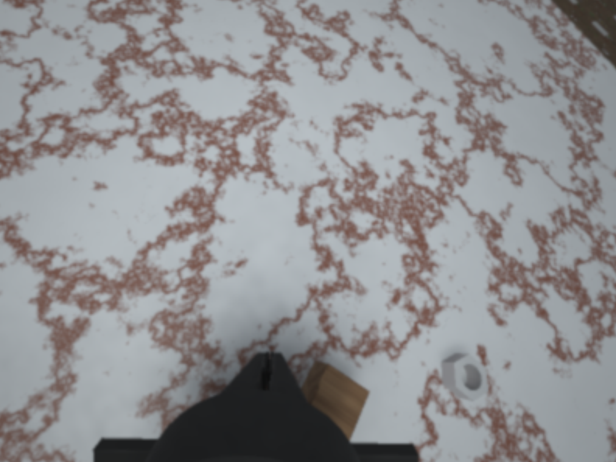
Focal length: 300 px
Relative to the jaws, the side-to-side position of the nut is 14.3 cm to the right.
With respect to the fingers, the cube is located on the right.
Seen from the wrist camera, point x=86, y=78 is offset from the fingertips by 14.9 cm to the left.
